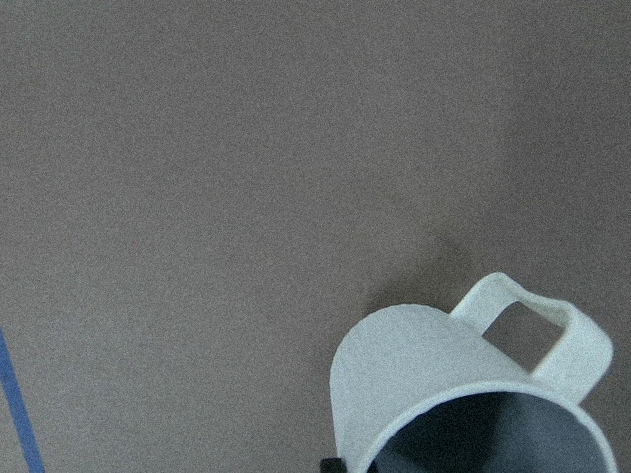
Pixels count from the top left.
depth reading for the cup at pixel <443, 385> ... 13.8 centimetres
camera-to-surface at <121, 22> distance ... 21.0 centimetres
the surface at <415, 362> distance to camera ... 15.6 centimetres
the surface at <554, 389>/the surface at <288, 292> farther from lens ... the surface at <288, 292>
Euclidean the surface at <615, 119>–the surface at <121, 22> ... 23.1 centimetres
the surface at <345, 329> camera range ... 24.4 centimetres
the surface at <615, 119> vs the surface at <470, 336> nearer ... the surface at <470, 336>
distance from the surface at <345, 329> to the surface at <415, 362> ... 9.0 centimetres
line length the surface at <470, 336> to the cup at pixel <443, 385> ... 4.5 centimetres
